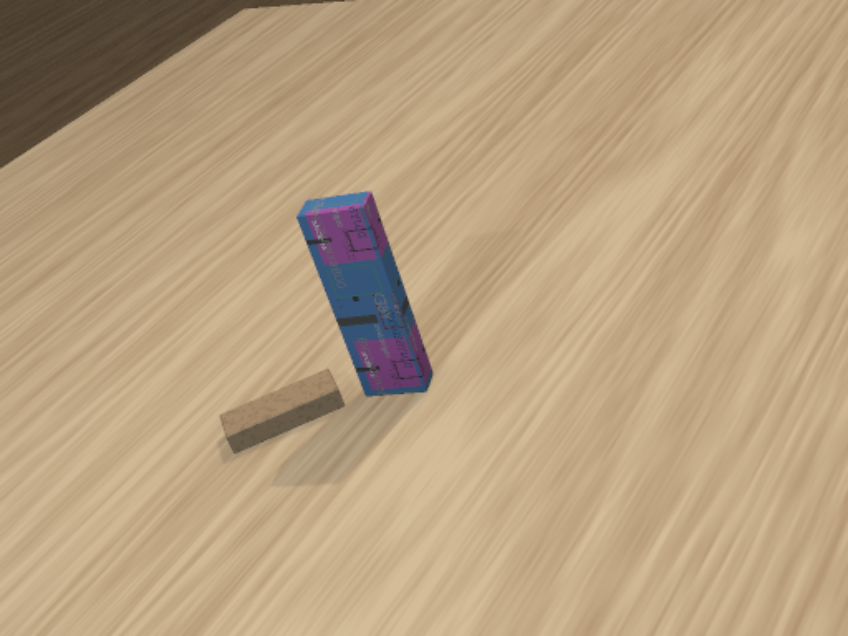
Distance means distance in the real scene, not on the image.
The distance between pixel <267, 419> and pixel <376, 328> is 3 inches.
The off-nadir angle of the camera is 58 deg.
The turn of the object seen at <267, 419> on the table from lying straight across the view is 19 deg.
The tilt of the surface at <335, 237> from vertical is 0 deg.
